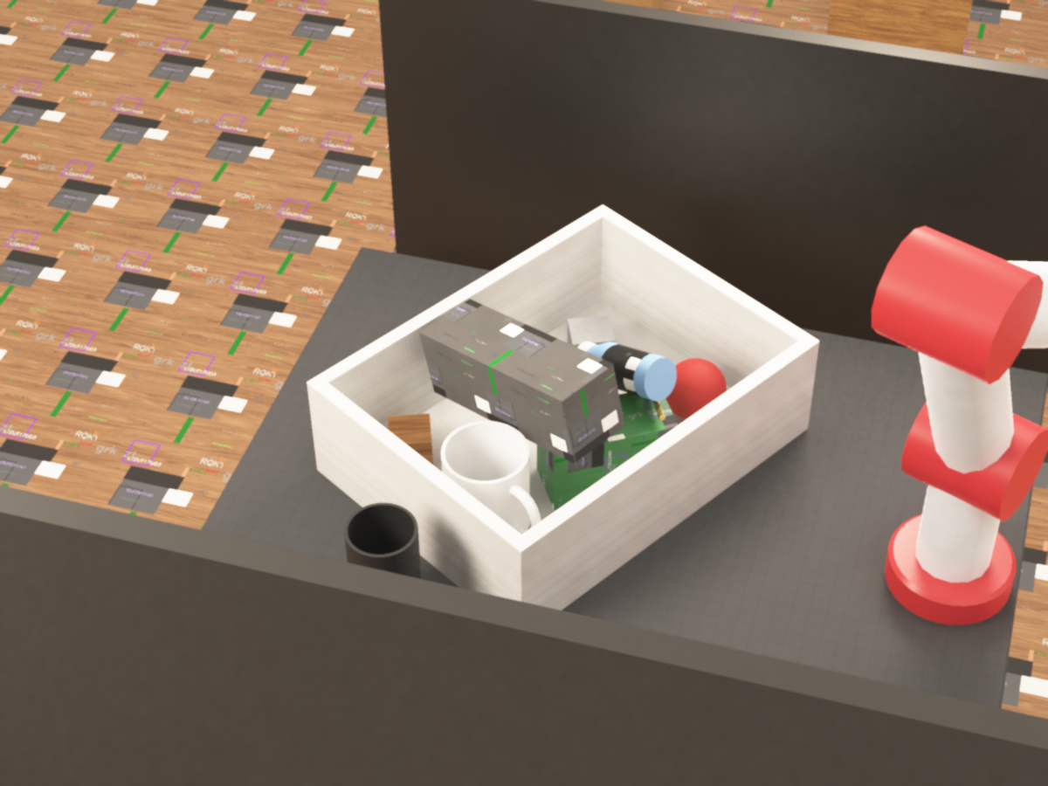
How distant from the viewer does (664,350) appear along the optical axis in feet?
6.64

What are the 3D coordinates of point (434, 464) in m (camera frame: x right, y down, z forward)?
(-0.090, 0.071, 1.902)

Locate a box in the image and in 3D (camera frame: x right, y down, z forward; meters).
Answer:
(523, 379), at (0.000, -0.013, 1.758)

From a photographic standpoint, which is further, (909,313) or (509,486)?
(509,486)

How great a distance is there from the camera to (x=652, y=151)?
2114 mm

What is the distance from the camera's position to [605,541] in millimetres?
1759

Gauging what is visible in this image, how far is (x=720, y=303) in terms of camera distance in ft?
6.31

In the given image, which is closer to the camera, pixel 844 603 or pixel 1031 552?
pixel 844 603

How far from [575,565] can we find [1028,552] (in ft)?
4.14

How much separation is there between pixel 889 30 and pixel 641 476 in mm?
1603

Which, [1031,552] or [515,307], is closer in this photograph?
[515,307]

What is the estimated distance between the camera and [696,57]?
2.02 meters

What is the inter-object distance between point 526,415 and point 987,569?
45.0 cm

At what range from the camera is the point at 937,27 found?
308.5cm

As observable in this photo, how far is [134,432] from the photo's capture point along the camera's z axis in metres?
2.99

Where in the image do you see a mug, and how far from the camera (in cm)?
(491,462), 184.6 cm

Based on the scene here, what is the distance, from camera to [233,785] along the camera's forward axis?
125.8 centimetres

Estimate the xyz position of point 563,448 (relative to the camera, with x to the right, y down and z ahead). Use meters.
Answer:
(0.037, 0.051, 1.762)

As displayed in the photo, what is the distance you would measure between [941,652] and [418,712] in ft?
2.41
